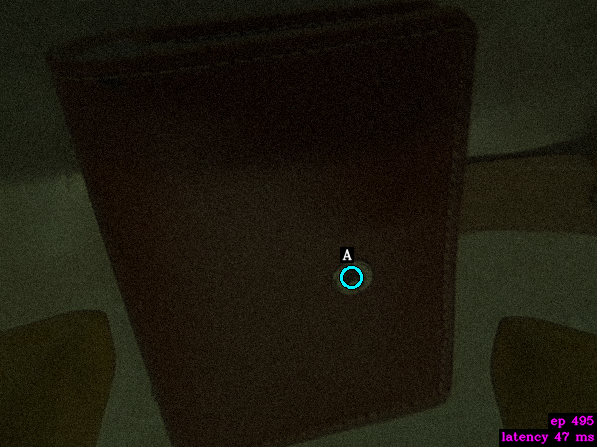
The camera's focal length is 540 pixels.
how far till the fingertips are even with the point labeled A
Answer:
2.1 centimetres
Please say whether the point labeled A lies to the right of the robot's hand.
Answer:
yes
